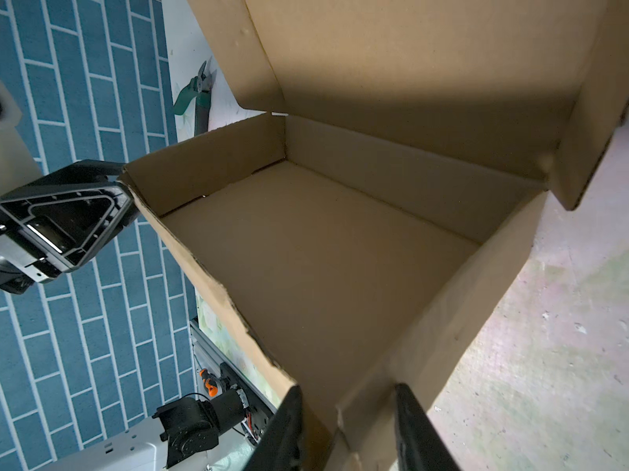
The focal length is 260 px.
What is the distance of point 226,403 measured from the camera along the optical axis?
519 millimetres

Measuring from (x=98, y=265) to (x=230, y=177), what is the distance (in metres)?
0.54

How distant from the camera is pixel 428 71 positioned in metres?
0.15

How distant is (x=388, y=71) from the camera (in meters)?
0.17

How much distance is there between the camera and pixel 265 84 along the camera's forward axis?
0.881ft

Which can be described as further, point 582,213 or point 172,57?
point 172,57

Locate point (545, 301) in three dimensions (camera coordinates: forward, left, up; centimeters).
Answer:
(16.2, -15.6, -4.2)

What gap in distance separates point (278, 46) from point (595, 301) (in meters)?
0.28

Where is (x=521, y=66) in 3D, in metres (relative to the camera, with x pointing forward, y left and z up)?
(0.117, -0.097, 0.074)

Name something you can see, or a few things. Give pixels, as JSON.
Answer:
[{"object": "paper box", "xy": [309, 265]}]

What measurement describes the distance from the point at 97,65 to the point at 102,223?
1.771 feet

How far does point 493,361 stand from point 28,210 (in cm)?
36.7

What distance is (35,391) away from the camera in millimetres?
607

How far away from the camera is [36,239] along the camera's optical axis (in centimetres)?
22.9

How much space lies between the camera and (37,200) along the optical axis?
0.724 feet

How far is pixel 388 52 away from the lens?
16.0cm

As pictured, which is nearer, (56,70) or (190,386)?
(56,70)

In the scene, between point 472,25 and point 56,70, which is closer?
point 472,25
